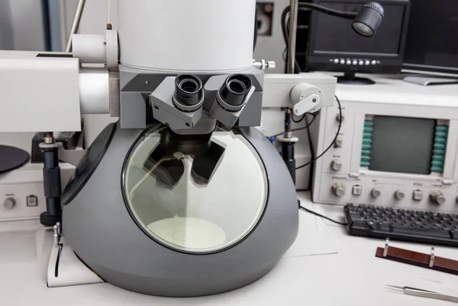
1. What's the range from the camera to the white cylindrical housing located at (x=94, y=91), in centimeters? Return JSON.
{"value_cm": 139.9}
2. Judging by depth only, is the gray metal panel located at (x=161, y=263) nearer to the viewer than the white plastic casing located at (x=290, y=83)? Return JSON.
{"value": true}
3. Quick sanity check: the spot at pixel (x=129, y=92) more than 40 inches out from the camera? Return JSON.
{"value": true}
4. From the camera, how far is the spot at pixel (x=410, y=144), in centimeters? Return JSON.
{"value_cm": 180.6}
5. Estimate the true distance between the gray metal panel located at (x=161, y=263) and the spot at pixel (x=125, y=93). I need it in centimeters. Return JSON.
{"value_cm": 32.5}
